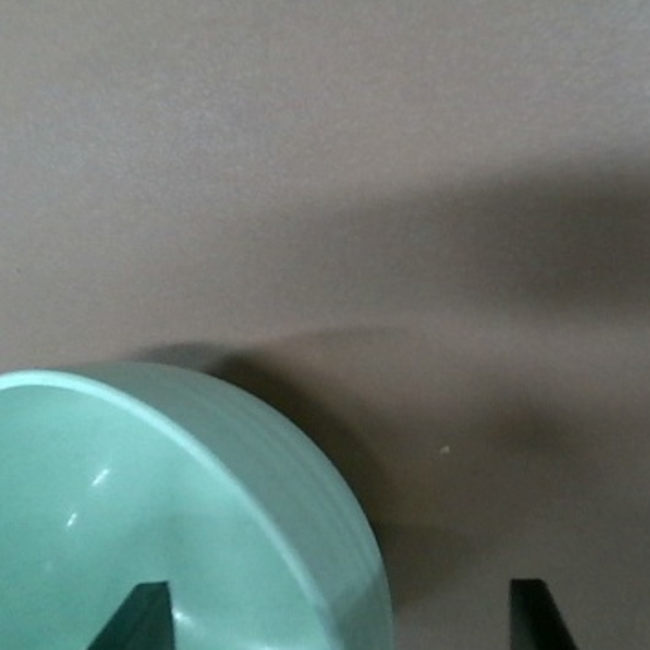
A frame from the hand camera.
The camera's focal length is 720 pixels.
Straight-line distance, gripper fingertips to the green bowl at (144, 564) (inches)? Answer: 3.7 inches
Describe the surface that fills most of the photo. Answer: It is a plain, smooth, brownish-grey surface with some shadows on it.
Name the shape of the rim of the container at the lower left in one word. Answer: Round
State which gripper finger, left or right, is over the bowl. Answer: The left gripper finger is over the bowl.
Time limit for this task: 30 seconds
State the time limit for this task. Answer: 30 seconds
